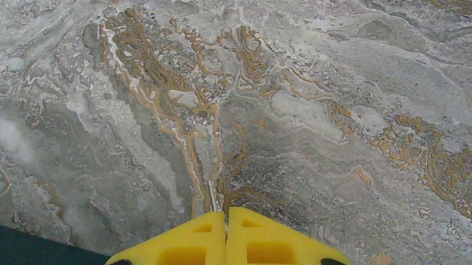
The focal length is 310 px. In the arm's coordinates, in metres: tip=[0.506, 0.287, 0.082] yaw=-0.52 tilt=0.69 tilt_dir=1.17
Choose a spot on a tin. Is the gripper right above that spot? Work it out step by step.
Tin: at (25, 263)
Going straight down, the gripper lands at: (236, 209)
Error right in the picture ≈ -0.103 m
Error up in the picture ≈ -0.026 m
Picture right, in the arm's axes = (cos(yaw), sin(yaw)) = (cos(-0.52), sin(-0.52)) = (0.868, -0.497)
Picture up, in the arm's axes = (-sin(yaw), cos(yaw)) = (0.497, 0.868)
Move = error right × picture right + error up × picture up = -0.103 × (0.868, -0.497) + (-0.026) × (0.497, 0.868) = (-0.102, 0.029) m
New position = tip + move = (0.506, 0.287) + (-0.102, 0.029) = (0.404, 0.316) m
Distance to move = √((-0.102)² + 0.029²) = 0.106 m
Lined up (within 0.02 m)? 0.106 ≥ 0.02, so no
